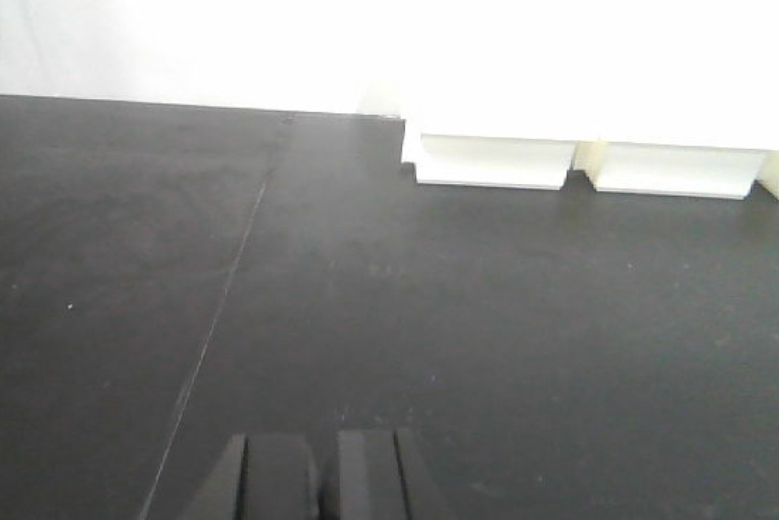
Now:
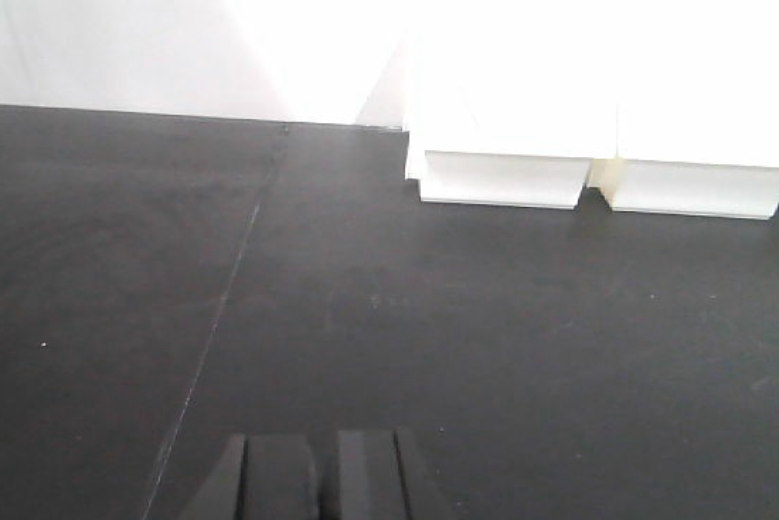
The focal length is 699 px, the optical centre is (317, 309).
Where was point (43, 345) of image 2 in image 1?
[69, 306]
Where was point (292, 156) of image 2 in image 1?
[295, 142]
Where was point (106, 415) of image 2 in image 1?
[130, 365]
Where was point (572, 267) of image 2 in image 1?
[557, 240]
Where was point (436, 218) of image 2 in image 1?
[431, 198]
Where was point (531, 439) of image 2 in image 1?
[514, 386]
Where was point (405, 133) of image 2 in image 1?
[402, 121]
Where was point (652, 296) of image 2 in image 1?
[629, 266]
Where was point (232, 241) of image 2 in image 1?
[240, 218]
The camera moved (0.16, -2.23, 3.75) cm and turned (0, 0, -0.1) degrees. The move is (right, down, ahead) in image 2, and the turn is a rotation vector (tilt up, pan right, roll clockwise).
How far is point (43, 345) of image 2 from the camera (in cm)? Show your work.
Match in image 1: (69, 306)
Lens distortion: small
With the camera's turn undone = (69, 306) rotated by (0, 0, 0.1) degrees = (69, 306)
Parallax in y = 306 − 345 = -39 px
Pixels from centre = 306 − 309 = -3 px
Depth = (focal length × move down − pixels from centre × move ahead) / parallax = (699 × (-2.23) − (-3) × 3.75) / (-39) = (-1558.77 − (-11.25)) / (-39) = -1547.52 / (-39) = 39.7 cm
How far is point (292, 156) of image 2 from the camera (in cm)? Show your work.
Match in image 1: (295, 142)
Lens distortion: small
With the camera's turn undone = (295, 142) rotated by (0, 0, 0.1) degrees = (295, 142)
Parallax in y = 142 − 156 = -14 px
Pixels from centre = 142 − 309 = -167 px
Depth = (focal length × move down − pixels from centre × move ahead) / parallax = (699 × (-2.23) − (-167) × 3.75) / (-14) = (-1558.77 − (-626.25)) / (-14) = -932.52 / (-14) = 66.6 cm
